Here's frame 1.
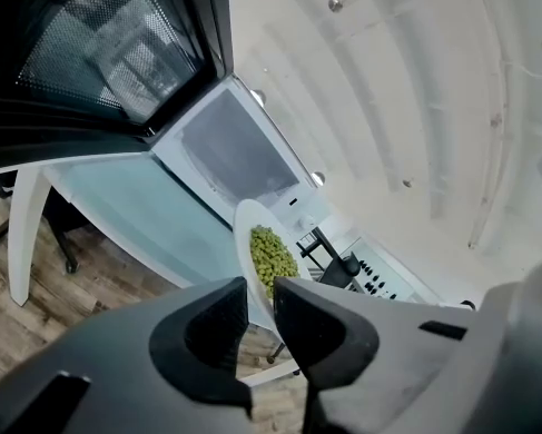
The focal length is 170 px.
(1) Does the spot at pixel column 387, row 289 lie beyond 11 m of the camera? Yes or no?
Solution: no
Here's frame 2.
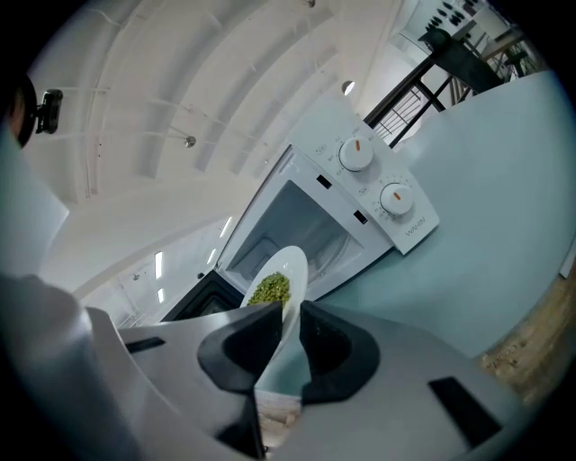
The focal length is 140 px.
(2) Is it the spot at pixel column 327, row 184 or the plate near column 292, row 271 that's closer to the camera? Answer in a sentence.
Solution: Out of the spot at pixel column 327, row 184 and the plate near column 292, row 271, closest to the camera is the plate near column 292, row 271.
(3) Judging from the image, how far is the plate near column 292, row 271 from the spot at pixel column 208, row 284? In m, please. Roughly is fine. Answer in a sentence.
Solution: A straight line from the plate near column 292, row 271 to the spot at pixel column 208, row 284 would be 0.3 m long.
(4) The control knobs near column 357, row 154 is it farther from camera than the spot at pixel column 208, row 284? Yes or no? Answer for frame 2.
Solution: no
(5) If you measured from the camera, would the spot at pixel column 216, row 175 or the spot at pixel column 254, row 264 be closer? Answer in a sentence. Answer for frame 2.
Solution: Of the spot at pixel column 254, row 264 and the spot at pixel column 216, row 175, the one nearer the lens is the spot at pixel column 254, row 264.
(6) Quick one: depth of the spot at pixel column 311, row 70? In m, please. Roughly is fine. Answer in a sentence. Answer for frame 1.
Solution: Relative to the camera, the spot at pixel column 311, row 70 sits at a depth of 3.0 m.
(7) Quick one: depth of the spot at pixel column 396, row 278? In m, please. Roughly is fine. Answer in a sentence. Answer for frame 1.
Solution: Along the camera's viewing axis, the spot at pixel column 396, row 278 is 4.7 m out.
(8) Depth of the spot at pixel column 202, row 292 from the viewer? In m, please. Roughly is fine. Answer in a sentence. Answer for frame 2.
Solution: Measured from the camera, the spot at pixel column 202, row 292 is 0.3 m away.
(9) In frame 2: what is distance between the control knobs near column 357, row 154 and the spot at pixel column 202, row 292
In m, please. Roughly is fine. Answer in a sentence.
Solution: From the control knobs near column 357, row 154 to the spot at pixel column 202, row 292 it is 0.4 m.
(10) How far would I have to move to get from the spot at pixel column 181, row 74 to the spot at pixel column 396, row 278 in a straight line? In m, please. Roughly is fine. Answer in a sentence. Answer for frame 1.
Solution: Taking depth into account, the spot at pixel column 181, row 74 and the spot at pixel column 396, row 278 are 6.6 m apart.
